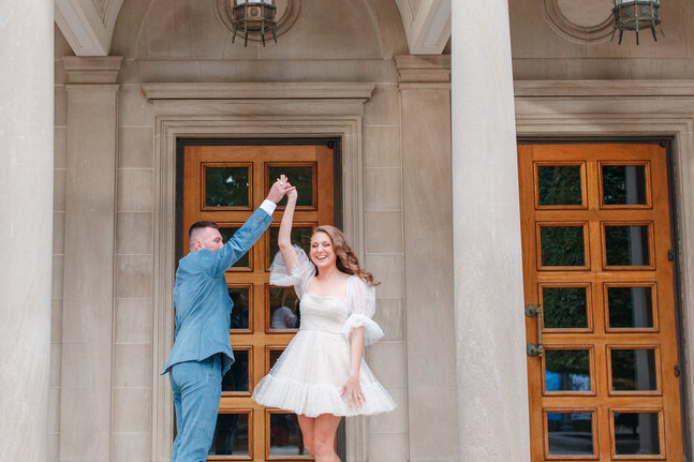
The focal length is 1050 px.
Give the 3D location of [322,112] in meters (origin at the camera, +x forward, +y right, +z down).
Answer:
(9.44, -0.22, -1.07)

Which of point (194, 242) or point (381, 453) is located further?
point (381, 453)

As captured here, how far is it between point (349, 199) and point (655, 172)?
9.25 feet

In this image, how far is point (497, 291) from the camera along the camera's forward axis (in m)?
6.39

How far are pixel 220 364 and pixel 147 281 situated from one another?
9.56 ft

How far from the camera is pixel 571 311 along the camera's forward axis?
31.6 ft

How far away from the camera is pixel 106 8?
9.23 metres

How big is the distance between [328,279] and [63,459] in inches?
146

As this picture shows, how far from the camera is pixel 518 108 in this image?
9581mm

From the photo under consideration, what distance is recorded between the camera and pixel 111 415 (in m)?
9.03

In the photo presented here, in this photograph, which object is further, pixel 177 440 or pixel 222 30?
pixel 222 30

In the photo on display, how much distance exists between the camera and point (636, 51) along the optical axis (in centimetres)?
979

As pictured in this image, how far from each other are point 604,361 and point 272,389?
167 inches

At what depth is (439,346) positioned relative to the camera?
924cm

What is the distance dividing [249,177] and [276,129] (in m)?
0.51

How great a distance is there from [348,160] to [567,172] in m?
2.03

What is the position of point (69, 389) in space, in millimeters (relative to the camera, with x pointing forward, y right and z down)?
(8975, -2395, 1370)

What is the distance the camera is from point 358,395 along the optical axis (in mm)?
6305

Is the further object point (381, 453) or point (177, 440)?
point (381, 453)

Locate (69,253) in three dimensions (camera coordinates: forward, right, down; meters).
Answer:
(9.08, -2.44, 0.20)

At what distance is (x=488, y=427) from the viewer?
6.31 metres
